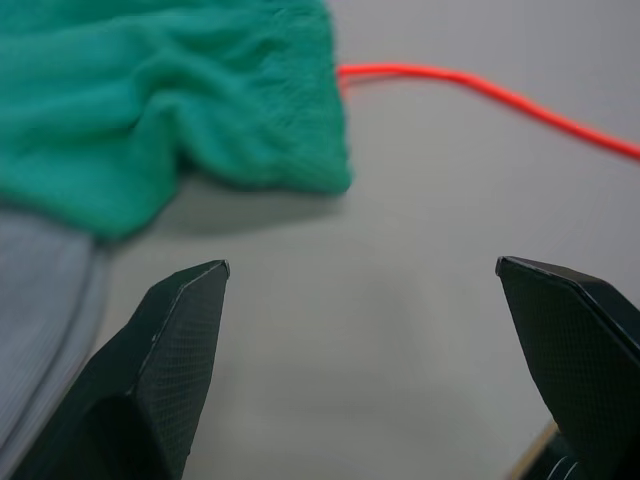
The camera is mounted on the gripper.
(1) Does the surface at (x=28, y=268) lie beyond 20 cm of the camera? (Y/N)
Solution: N
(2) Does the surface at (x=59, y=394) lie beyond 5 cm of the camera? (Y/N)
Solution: Y
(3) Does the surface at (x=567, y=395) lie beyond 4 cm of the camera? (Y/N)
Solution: Y
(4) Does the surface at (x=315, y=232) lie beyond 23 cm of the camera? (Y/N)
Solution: N
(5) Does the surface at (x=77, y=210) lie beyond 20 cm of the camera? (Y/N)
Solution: N
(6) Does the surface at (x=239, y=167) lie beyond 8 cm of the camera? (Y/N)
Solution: Y
